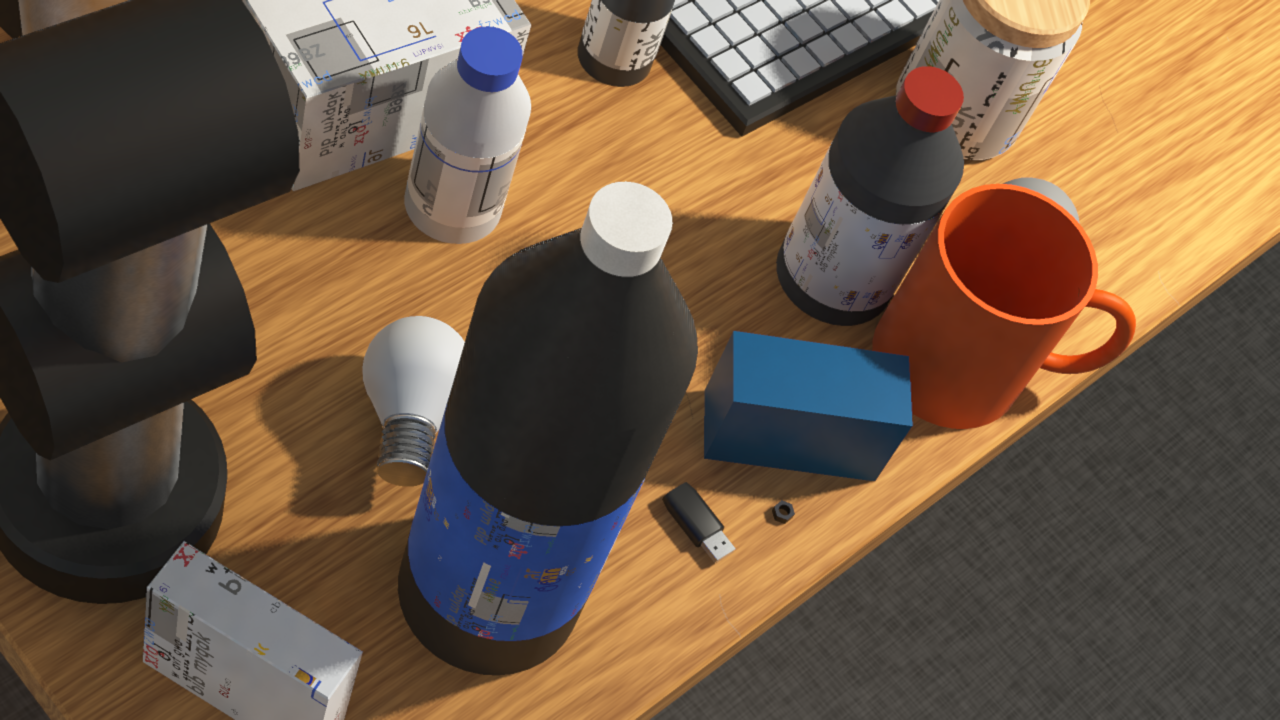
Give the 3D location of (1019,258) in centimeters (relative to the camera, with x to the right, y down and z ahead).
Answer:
(19.9, -5.3, 109.9)

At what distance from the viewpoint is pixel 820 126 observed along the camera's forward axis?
1192mm

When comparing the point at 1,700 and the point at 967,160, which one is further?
the point at 1,700

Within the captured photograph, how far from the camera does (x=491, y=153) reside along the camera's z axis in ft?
3.38

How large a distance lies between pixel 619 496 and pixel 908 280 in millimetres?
289

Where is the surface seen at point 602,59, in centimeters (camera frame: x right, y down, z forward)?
(-2.1, -16.6, 115.8)

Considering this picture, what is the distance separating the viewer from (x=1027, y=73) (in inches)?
44.54

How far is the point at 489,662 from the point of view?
961 millimetres

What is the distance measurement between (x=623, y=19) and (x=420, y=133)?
14.6 cm

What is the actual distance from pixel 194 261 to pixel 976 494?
1.54 meters

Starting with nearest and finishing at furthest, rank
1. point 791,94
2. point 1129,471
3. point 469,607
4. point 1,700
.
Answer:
point 469,607 → point 791,94 → point 1,700 → point 1129,471

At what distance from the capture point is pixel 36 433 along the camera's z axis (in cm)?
83.0

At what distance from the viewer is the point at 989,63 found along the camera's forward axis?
1.13m

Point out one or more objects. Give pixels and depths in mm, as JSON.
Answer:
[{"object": "nut", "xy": [785, 507], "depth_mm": 1053}, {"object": "mug", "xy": [1012, 276], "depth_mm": 1112}]

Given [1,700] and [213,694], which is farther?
[1,700]

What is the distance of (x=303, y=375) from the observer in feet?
3.39

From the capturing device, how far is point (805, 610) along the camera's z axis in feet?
6.87

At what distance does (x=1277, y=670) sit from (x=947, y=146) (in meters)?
1.34
